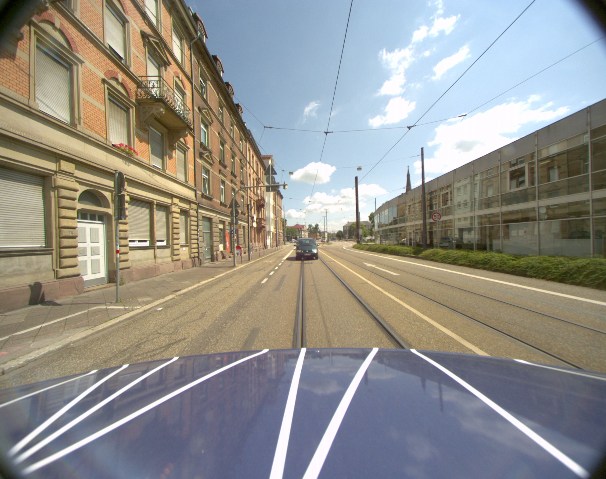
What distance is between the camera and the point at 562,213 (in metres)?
11.6

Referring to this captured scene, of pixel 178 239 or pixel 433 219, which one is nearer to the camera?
pixel 178 239

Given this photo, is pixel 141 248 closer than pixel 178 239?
Yes

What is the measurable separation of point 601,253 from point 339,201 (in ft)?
54.8

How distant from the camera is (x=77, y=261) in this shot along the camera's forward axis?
22.1 ft

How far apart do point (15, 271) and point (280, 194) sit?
5951cm

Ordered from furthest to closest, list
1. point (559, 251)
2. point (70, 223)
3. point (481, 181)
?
point (481, 181), point (559, 251), point (70, 223)

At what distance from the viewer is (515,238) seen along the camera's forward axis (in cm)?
1340

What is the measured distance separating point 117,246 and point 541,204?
20176 millimetres

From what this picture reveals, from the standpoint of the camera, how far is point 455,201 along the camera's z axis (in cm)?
1826

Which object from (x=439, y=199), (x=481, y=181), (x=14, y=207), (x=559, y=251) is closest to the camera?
(x=14, y=207)

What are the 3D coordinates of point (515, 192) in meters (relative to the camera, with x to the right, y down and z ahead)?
(12.87, -3.03, 12.94)

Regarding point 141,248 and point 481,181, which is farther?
point 481,181

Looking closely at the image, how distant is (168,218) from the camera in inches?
430

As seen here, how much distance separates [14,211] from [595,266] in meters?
15.7

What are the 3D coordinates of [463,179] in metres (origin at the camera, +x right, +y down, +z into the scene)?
(12.89, -5.09, 17.27)

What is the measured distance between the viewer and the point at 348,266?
12.8 m

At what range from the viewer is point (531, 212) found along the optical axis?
1310 cm

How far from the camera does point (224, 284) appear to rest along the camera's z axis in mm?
8660

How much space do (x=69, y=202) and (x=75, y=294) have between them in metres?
2.67

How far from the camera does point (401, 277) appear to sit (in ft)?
28.6

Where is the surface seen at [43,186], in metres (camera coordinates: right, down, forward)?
(-7.05, -1.49, 5.75)

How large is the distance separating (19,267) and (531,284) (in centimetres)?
1446
